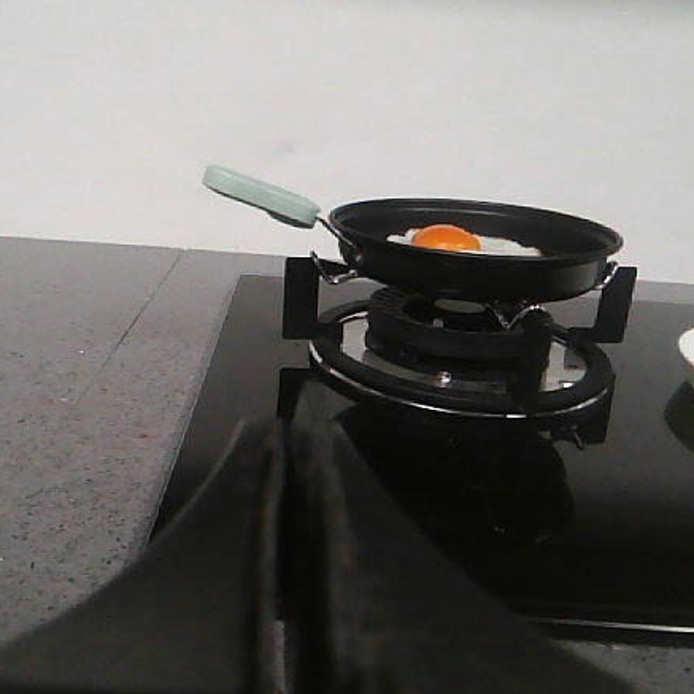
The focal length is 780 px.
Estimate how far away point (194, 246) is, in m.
0.750
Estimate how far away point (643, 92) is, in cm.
69.7
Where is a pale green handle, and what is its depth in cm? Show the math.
Location: (259, 192)
Opposite edges: (204, 176), (319, 219)
Apparent size = √((319 − 204)² + (219 − 176)²) = 123 px
Actual size ≈ 6.3 cm
Depth = focal length × actual size ÷ apparent size = 780 × 6.3 ÷ 123 = 40.0 cm
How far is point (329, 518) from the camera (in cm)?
8.9
